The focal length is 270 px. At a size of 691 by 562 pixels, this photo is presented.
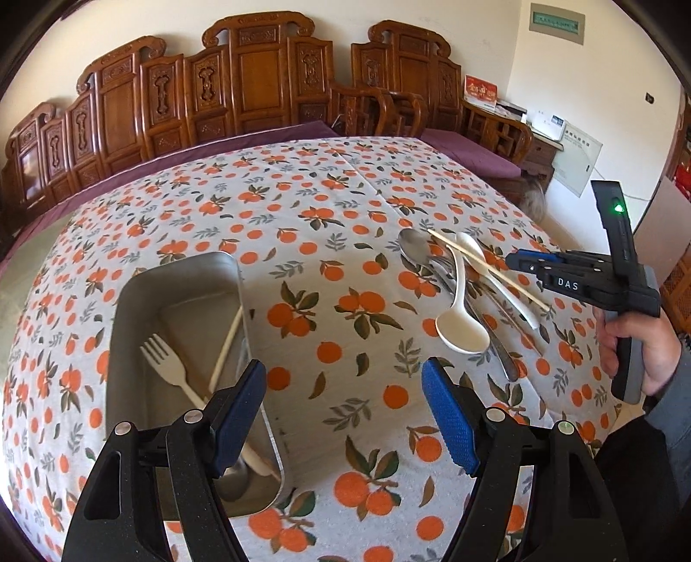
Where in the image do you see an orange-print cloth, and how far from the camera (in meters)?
[328, 208], 0.368 meters

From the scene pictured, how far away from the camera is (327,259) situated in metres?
0.297

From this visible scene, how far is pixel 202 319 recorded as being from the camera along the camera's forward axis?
23.0 centimetres

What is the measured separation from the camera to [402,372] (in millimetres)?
214

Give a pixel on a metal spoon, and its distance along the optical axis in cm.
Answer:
(413,247), 30.6 cm

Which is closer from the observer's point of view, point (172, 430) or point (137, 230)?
point (172, 430)

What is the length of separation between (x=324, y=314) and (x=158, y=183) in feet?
1.635

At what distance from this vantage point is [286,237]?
319 mm

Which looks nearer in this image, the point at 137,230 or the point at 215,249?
the point at 215,249

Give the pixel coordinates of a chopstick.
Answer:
[227, 346]

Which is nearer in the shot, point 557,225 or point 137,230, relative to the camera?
point 137,230

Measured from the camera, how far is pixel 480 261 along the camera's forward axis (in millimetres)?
295

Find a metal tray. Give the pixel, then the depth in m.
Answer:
(130, 311), 0.185 m

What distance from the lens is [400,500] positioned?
14.4 centimetres

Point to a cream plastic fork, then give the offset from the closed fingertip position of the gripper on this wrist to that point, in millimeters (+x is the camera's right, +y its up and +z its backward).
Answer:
[166, 363], offset (-152, -25, -54)

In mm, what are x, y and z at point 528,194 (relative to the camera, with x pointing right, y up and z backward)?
(1183, 641, -1328)

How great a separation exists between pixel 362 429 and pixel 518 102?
7.225ft

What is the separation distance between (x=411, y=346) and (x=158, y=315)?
25.4 cm

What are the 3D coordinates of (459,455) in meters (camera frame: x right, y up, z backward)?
(0.038, -0.053, -0.070)

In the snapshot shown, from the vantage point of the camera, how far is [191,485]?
45 mm

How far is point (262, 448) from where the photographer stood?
6.48 inches

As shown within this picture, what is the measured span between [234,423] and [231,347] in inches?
5.96
